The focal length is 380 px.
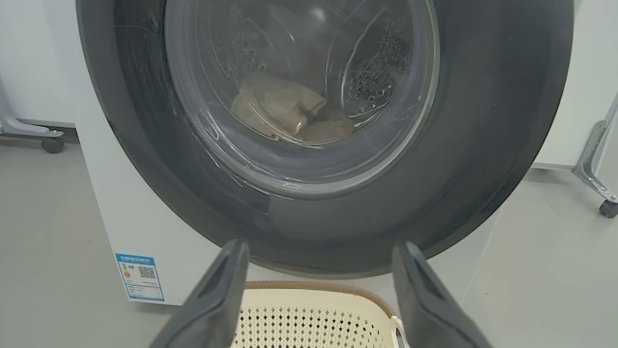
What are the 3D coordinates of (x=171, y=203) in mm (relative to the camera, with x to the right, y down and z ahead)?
(-183, 40, 501)

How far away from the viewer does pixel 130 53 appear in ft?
1.422

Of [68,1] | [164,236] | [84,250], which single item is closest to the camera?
[68,1]

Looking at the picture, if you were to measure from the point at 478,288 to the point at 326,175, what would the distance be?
1.664 ft

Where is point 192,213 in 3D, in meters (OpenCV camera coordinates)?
(-0.157, 0.054, 0.506)

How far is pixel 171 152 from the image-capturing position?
47.8cm

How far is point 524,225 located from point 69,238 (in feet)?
3.839

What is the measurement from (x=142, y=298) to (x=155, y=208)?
0.220 m

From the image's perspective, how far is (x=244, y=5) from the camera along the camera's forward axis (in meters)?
0.462

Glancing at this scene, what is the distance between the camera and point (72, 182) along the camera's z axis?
1109mm

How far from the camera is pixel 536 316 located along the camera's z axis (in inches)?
28.41

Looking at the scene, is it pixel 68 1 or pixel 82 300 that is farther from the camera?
pixel 82 300

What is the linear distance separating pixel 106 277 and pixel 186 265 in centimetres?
26.6

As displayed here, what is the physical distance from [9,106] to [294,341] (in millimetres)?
1311

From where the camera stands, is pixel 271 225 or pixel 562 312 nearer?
pixel 271 225

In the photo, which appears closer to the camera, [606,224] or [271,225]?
[271,225]

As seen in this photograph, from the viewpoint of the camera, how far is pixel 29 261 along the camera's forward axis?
2.633 feet

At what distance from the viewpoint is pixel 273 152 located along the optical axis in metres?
0.518

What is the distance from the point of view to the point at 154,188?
0.496 metres

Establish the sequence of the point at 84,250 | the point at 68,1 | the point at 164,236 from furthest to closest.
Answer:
the point at 84,250 → the point at 164,236 → the point at 68,1

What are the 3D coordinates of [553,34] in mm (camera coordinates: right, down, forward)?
(187, -107, 284)

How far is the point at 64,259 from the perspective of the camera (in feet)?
2.675

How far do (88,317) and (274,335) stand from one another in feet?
1.171
